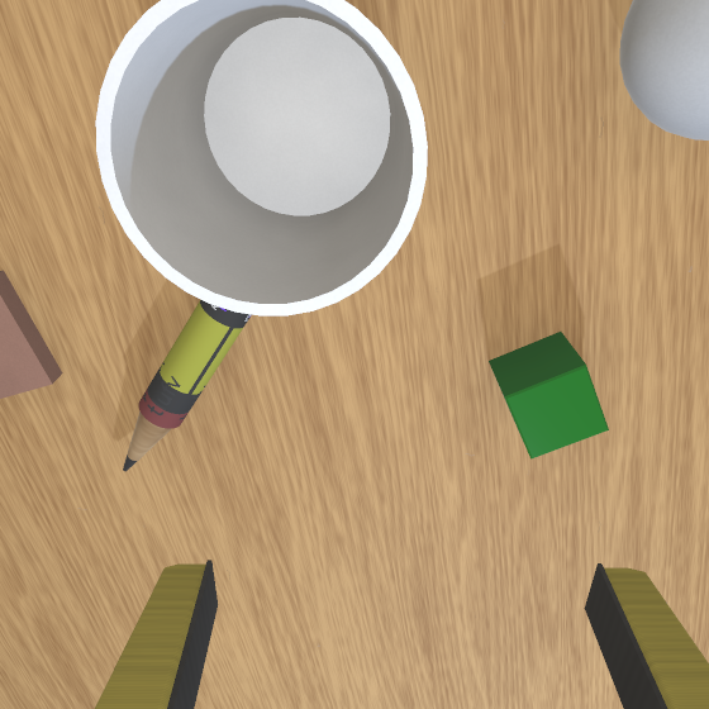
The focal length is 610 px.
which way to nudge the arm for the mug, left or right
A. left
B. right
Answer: A. left
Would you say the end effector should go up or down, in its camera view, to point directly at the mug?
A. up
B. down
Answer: A. up
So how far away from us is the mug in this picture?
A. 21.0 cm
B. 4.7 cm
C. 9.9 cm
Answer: A. 21.0 cm
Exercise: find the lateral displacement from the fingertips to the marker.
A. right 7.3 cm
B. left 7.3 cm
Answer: B. left 7.3 cm
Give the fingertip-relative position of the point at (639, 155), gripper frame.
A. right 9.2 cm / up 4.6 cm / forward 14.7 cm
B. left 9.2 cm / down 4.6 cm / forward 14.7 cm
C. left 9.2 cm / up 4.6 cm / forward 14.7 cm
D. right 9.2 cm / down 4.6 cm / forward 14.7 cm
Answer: A. right 9.2 cm / up 4.6 cm / forward 14.7 cm
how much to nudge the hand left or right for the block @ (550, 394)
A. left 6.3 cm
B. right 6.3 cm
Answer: B. right 6.3 cm
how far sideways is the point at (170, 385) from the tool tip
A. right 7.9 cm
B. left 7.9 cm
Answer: B. left 7.9 cm
